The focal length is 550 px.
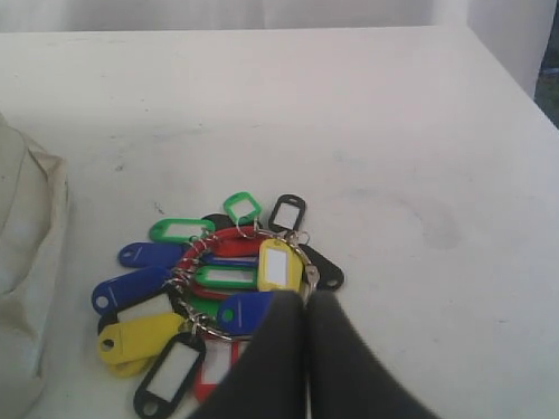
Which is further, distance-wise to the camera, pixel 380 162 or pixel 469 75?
pixel 469 75

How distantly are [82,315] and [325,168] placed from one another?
221 millimetres

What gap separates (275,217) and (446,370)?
5.90 inches

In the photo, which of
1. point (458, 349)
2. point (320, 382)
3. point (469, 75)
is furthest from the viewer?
point (469, 75)

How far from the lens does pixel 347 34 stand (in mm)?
711

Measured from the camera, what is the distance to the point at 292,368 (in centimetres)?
8.8

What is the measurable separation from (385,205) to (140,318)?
7.87 inches

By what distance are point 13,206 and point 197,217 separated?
11.9 centimetres

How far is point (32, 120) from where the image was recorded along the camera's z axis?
0.52 meters

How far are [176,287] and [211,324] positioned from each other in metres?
0.03

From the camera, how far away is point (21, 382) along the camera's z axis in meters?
0.28

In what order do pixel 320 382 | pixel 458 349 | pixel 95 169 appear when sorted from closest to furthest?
pixel 320 382
pixel 458 349
pixel 95 169

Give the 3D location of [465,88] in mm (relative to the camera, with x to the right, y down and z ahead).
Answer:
(198, -129, 579)

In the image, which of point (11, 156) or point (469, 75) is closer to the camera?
point (11, 156)

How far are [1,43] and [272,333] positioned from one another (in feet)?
2.31

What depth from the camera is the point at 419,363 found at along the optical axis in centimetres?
30.2

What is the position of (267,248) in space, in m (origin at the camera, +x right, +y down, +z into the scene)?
(-0.007, 0.024, 0.343)

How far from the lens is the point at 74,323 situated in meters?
0.33

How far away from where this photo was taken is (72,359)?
1.010 feet

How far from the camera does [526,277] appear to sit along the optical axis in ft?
1.16

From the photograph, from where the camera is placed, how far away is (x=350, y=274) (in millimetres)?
357

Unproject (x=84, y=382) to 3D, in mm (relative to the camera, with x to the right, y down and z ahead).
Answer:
(-101, 90, 296)

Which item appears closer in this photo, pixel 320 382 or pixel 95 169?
pixel 320 382
